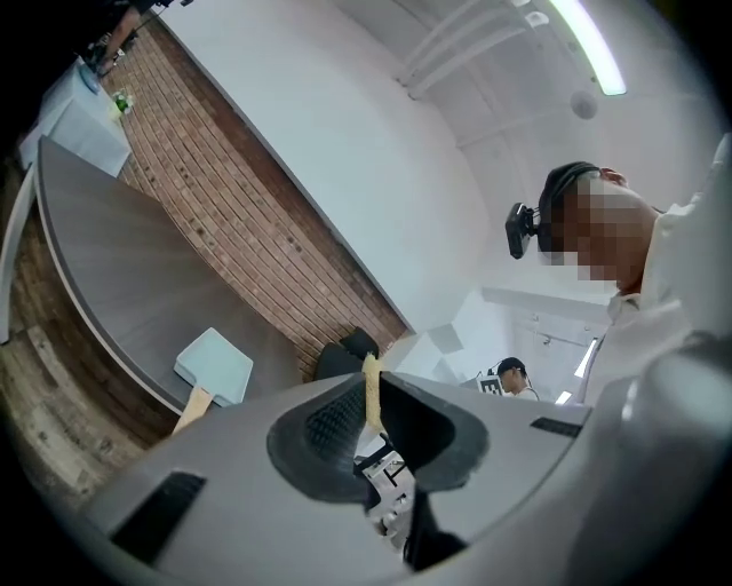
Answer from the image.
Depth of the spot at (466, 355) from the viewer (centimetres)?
Estimated at 181.0 cm.
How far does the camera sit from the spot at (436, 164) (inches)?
Looks like 48.4 in.
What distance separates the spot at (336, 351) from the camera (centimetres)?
About 103.2 cm.
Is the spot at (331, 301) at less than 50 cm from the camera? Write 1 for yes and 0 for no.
0
